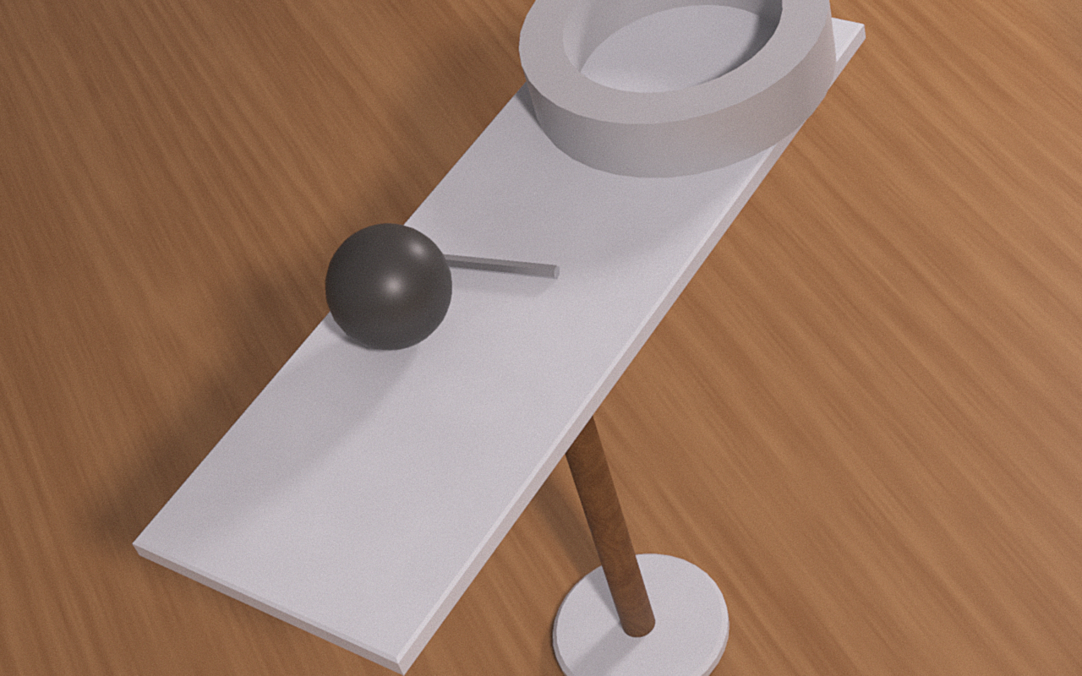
Report the depth value at the ball at [388, 286]. Give it in inches. Digits only. 22.7
Along the viewing direction, how far away is the spot at pixel [271, 160] (inches)? Digits only. 40.7
Which is further off, the spot at pixel [582, 485] or the spot at pixel [171, 485]? spot at pixel [171, 485]
Say the depth of the spot at pixel [603, 612]. Give it in inches. Digits only. 30.5
